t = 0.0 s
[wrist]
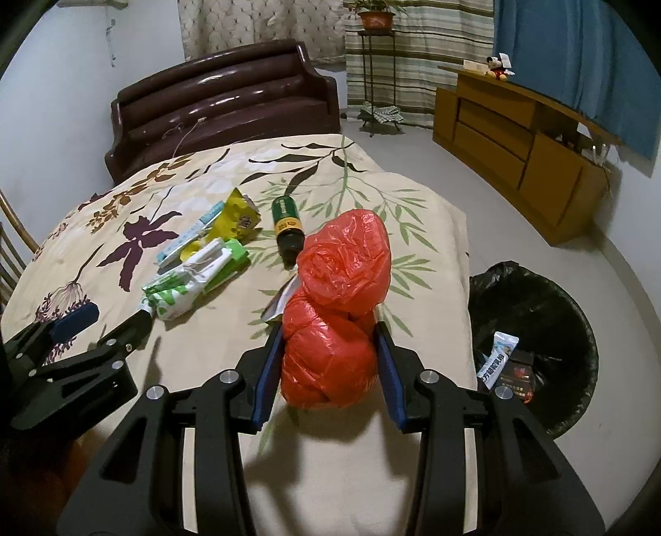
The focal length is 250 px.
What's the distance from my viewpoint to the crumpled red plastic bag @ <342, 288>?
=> approx. 3.8 in
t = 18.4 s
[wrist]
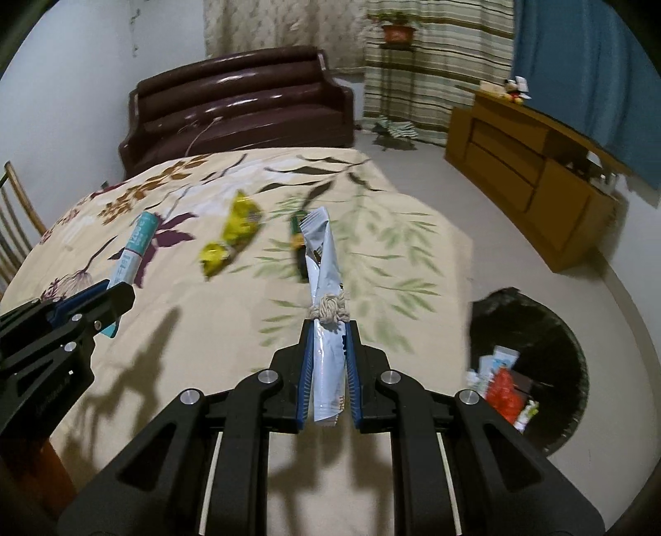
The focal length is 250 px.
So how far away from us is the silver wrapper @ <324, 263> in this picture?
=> approx. 5.1 in
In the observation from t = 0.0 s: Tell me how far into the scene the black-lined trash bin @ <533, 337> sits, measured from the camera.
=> approx. 11.7 in
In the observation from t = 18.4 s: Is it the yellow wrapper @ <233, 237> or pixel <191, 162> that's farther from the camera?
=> pixel <191, 162>
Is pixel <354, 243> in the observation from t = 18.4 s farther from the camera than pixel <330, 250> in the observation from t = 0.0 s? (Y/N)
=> Y
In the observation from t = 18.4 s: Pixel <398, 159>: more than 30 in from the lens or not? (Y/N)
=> Y
